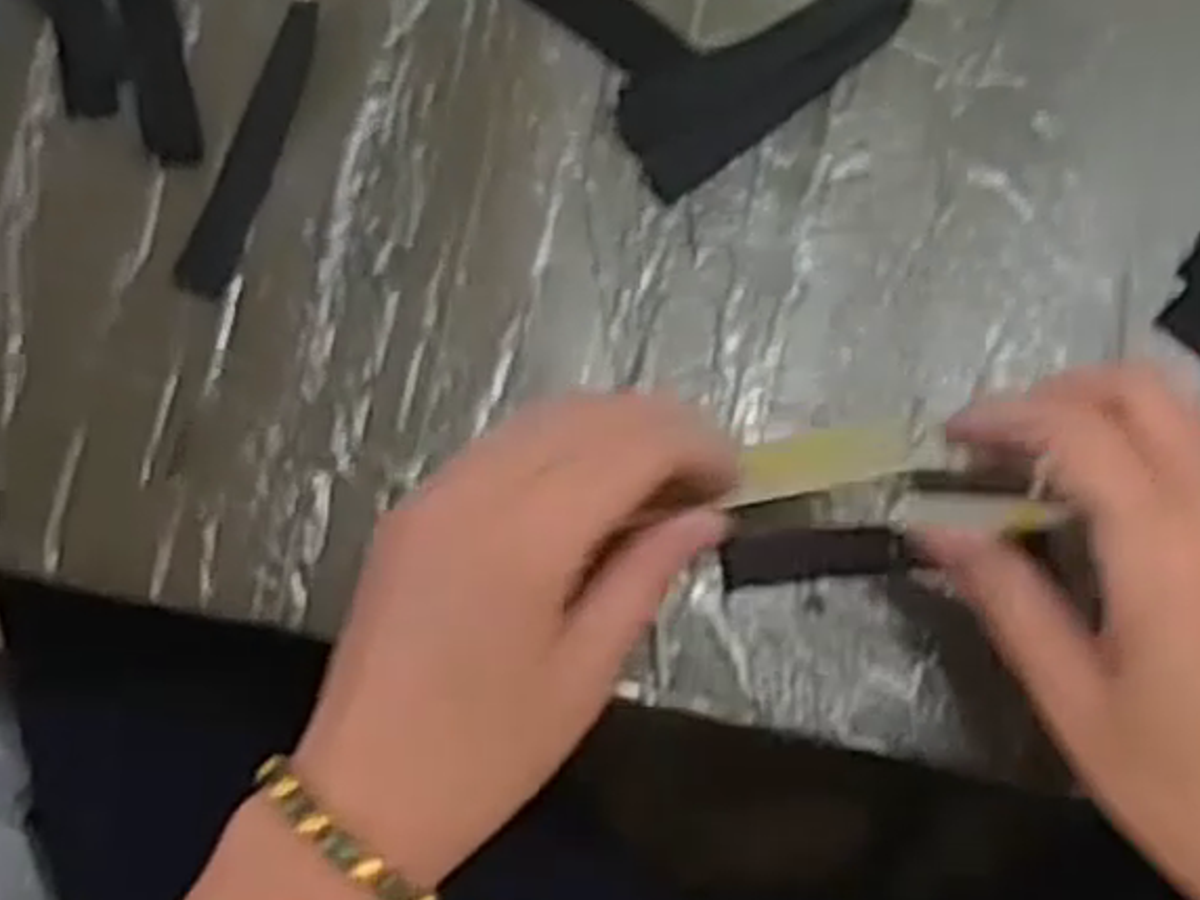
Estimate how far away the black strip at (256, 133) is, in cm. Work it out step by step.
Opposite edges: (320, 11), (194, 297)
Actual size ≈ 9.3 cm
Size in pixels = √((320 - 194)² + (297 - 11)²) = 313 px
Focal length ≈ 1460 px
Distance from the camera = focal length × actual size / size in pixels = 1460 × 9.3 / 313 = 43.4 cm
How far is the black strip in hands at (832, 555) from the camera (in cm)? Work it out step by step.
Opposite edges: (718, 566), (918, 549)
Actual size ≈ 5.7 cm
Size in pixels = √((918 - 718)² + (566 - 549)²) = 201 px
Distance from the camera = focal length × actual size / size in pixels = 1460 × 5.7 / 201 = 41.4 cm
